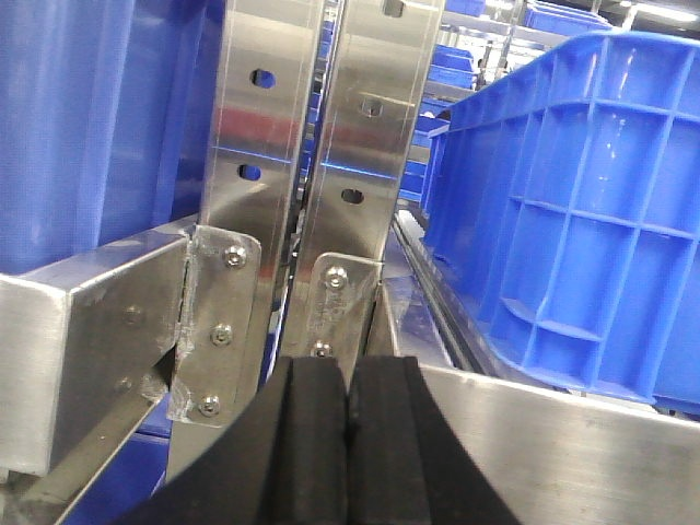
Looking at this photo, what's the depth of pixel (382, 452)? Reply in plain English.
Approximately 81 mm.
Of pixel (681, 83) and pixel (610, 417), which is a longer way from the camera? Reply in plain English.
Pixel (681, 83) is farther.
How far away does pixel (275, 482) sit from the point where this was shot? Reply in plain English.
Around 79 mm.
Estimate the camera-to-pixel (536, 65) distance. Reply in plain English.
Roughly 309 mm.
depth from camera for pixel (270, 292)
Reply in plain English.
Roughly 313 mm.
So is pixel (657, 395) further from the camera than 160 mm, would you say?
yep
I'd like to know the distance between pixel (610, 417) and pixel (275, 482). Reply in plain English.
It's about 155 mm.
